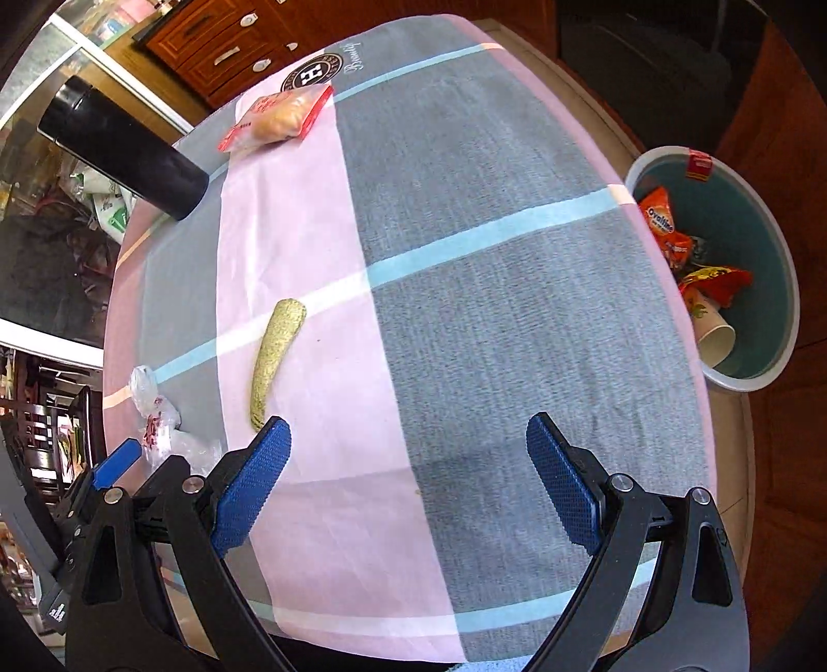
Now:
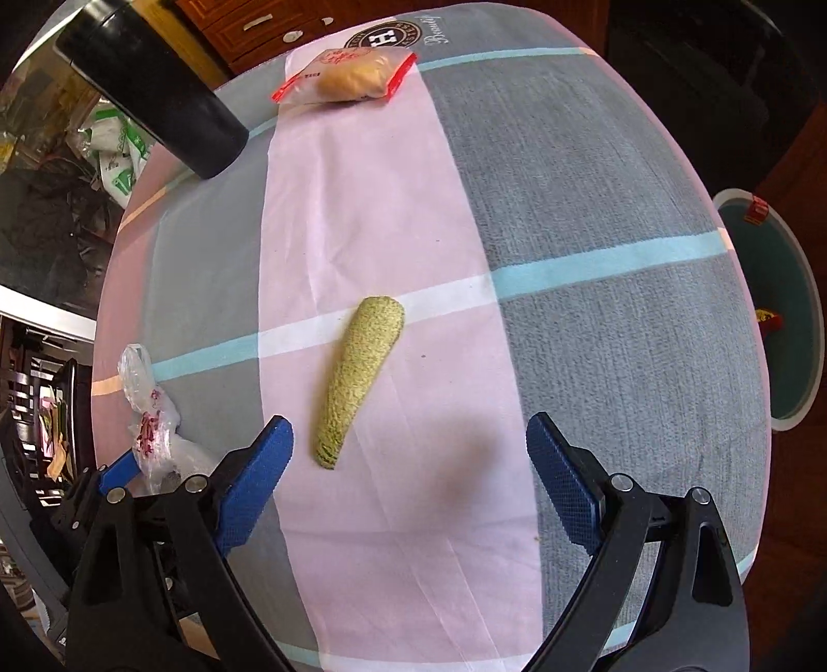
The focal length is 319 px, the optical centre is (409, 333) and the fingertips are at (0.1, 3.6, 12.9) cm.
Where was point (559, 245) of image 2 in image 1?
[424, 235]
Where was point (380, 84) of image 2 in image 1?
[296, 124]
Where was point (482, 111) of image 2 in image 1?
[375, 131]
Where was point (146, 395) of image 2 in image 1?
[150, 402]
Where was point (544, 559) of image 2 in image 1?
[428, 514]
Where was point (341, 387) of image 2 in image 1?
[260, 368]
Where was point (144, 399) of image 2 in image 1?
[149, 405]
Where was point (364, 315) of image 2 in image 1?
[275, 313]
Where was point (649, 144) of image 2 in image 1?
[533, 122]
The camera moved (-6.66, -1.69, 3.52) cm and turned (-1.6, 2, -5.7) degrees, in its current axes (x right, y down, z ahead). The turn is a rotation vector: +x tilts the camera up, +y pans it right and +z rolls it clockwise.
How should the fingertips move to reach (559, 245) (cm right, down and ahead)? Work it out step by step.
In image 1: (424, 235)
Lens distortion: too large to triangulate
Depth by eye ≈ 14.3 cm
Right of the camera ≈ 7.5 cm
Down from the camera ≈ -4.4 cm
From the fingertips = (right, down, depth) − fingertips = (7.5, -4.4, 14.3) − (0.1, 3.6, 12.9) = (7.4, -8.0, 1.4) cm
Between the fingers? no
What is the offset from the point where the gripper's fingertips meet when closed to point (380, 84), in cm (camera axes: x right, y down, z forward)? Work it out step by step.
In image 1: (296, 124)
Lens distortion: too large to triangulate
Depth by eye ≈ 18.0 cm
Right of the camera ≈ -2.1 cm
Down from the camera ≈ -18.3 cm
From the fingertips = (right, down, depth) − fingertips = (-2.1, -18.3, 18.0) − (0.1, 3.6, 12.9) = (-2.2, -21.9, 5.1) cm
Between the fingers? no
